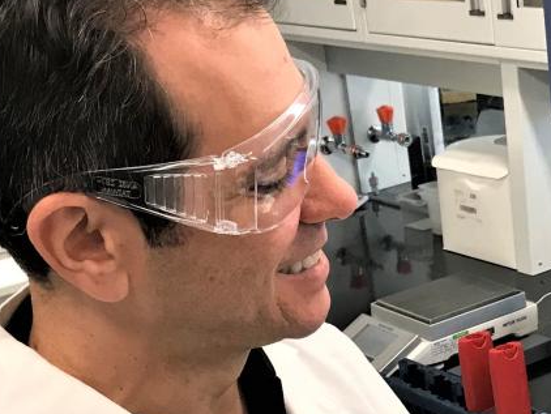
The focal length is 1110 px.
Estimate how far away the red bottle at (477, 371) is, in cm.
188.8
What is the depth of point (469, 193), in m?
2.648
